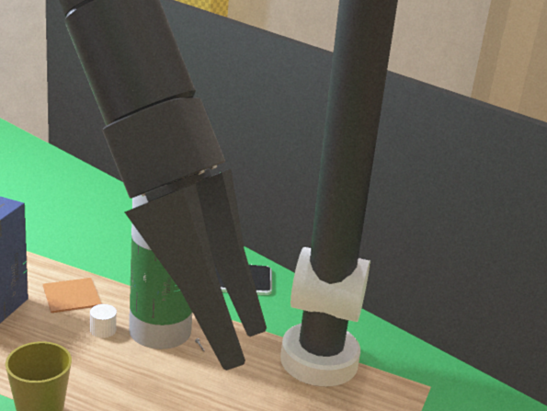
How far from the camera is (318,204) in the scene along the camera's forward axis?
3.424ft

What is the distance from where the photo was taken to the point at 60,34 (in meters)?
1.909

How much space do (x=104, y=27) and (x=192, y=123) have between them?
0.082 metres

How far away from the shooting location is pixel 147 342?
3.856 feet

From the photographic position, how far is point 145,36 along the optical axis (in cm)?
54.4

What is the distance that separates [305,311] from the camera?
113.4 cm

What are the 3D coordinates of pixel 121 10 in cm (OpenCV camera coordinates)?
(-9.6, -12.3, 53.9)

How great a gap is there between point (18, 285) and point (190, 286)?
0.750 m

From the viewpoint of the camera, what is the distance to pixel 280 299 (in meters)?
1.317

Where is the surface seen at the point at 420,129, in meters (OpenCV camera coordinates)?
(0.234, -0.121, 1.376)

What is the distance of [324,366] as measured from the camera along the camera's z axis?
3.699 ft

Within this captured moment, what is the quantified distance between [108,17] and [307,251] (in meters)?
0.624

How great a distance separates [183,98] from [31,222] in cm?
96.5

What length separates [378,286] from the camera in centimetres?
153.2

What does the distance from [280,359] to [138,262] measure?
9.30 inches

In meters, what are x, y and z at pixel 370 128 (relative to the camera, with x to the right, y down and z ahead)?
(0.108, -0.086, 0.966)

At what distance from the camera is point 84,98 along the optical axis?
1923 mm
